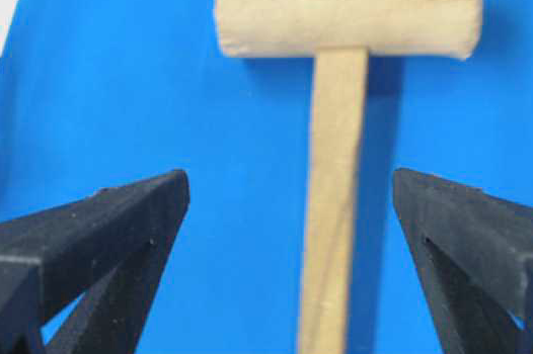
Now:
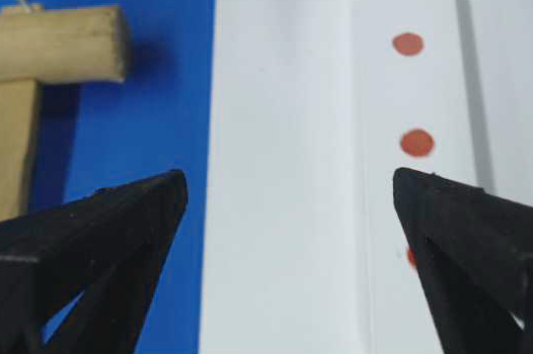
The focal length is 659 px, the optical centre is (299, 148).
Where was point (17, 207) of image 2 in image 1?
[350, 207]
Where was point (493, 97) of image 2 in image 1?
out of view
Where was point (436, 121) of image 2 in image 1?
out of view
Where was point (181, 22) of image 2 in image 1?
out of view
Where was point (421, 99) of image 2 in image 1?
out of view
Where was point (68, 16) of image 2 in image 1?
out of view
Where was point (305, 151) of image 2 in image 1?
out of view
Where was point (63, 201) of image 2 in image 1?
hidden
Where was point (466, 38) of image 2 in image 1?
out of view
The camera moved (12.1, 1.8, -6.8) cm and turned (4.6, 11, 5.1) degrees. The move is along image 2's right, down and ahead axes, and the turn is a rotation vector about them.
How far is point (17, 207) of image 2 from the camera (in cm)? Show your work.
Match in image 1: (350, 207)
Lens distortion: small
Without the rotation = (350, 207) rotated by (-4.6, -11, -5.1) degrees = (231, 262)
Parallax in x = 231 - 17 = 214 px
Pixels from centre = 231 - 299 = -68 px
Depth = (focal length * move right - pixels from centre * move ahead) / parallax = (659 * 12.1 - (-68) * (-6.8)) / 214 = (7973.9 - 462.4) / 214 = 7511.5 / 214 = 35.1 cm
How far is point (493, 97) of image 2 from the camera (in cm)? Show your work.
Match in image 1: out of view, so can't triangulate
Estimated depth: about 38.2 cm
